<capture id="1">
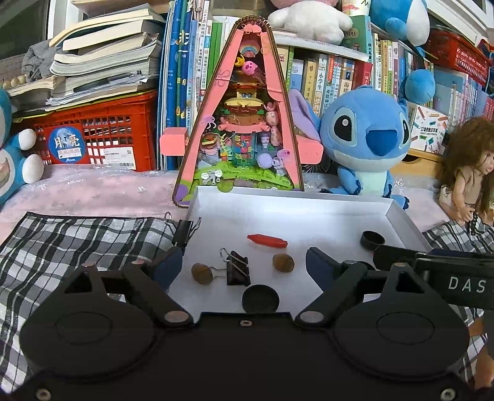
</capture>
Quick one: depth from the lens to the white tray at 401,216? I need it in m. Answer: 0.282
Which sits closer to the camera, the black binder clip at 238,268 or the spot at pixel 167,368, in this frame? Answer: spot at pixel 167,368
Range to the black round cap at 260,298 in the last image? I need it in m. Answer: 0.191
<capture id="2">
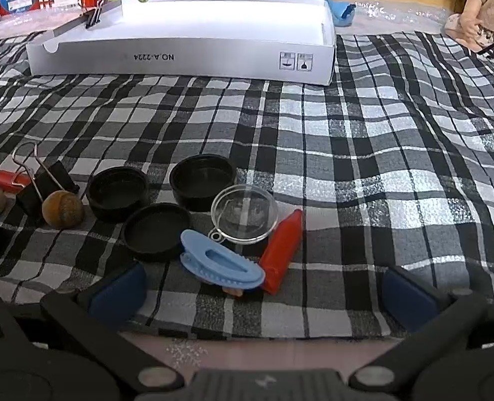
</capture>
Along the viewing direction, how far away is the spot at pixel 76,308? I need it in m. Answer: 0.079
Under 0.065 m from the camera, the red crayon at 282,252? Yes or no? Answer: no
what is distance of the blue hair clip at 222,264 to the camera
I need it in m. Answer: 0.149
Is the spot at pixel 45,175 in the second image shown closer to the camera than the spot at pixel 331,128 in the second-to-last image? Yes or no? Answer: yes
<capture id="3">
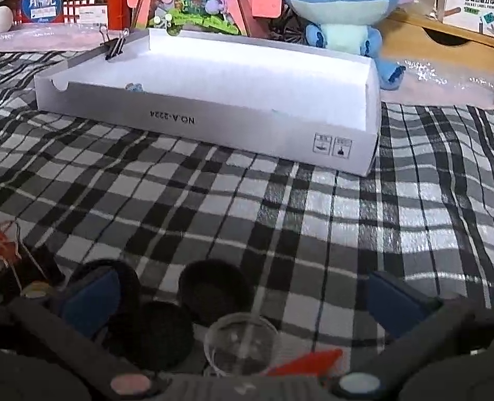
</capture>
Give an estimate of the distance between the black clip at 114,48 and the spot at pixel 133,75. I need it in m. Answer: 0.055
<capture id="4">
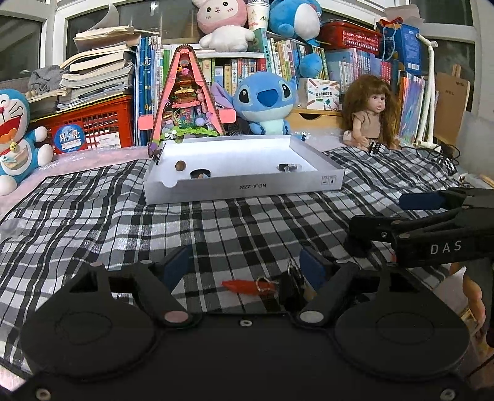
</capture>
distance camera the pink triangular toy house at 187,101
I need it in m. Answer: 0.463
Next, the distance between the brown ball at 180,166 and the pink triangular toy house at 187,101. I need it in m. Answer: 0.168
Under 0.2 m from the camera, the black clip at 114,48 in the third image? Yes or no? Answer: no
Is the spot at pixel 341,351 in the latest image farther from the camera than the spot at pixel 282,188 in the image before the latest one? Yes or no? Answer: no
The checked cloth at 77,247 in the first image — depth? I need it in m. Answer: 0.214
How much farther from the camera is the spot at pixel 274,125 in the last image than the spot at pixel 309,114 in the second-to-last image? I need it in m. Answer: 0.175
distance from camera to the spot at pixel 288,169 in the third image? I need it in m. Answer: 0.271
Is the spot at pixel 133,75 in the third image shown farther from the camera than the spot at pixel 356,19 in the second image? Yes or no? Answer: no
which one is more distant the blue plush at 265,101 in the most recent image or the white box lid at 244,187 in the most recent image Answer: blue plush
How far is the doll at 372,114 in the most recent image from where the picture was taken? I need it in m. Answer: 0.567
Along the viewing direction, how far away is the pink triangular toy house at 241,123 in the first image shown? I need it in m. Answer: 0.271
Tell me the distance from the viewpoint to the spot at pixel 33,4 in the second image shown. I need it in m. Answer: 0.558
